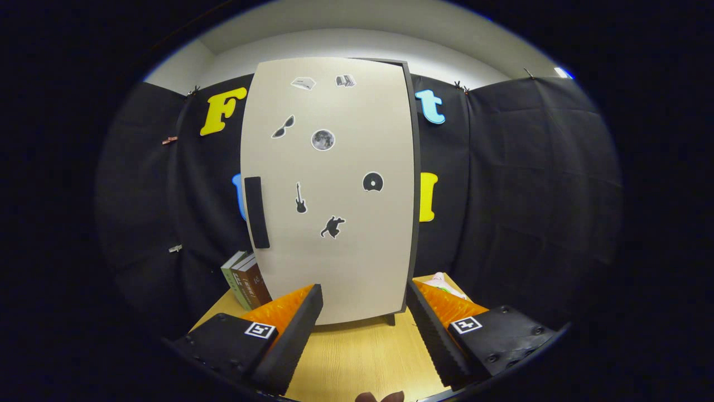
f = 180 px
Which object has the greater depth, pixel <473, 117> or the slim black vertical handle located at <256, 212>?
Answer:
Between pixel <473, 117> and the slim black vertical handle located at <256, 212>, the greater distance from the camera belongs to pixel <473, 117>.
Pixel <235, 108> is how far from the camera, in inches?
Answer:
The z-distance from the camera to pixel <235, 108> is 25.6 inches.
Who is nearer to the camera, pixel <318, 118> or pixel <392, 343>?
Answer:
Comparing pixel <318, 118> and pixel <392, 343>, the smaller distance from the camera belongs to pixel <318, 118>.
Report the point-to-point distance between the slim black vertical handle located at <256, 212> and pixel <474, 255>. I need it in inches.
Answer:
A straight line from the slim black vertical handle located at <256, 212> to pixel <474, 255> would be 49.4 inches long.
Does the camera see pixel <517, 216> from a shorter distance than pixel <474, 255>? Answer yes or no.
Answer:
Yes.
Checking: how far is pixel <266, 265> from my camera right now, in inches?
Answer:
Pixel <266, 265> is at a depth of 12.0 inches.
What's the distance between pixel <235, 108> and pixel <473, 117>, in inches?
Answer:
Measured point to point, pixel <235, 108> and pixel <473, 117> are 55.6 inches apart.
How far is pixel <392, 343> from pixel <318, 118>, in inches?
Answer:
Straight-line distance, pixel <392, 343> to pixel <318, 118>: 28.4 inches.
